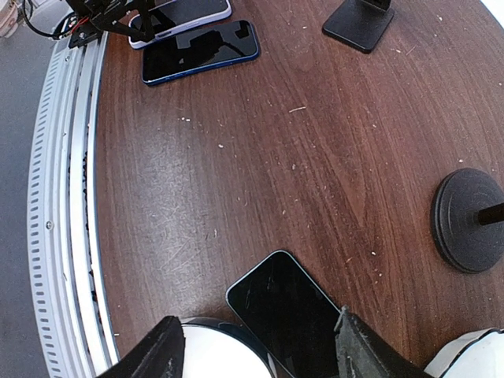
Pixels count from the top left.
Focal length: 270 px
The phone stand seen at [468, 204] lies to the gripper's right.
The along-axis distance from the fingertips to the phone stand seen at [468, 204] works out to 12.4 centimeters.
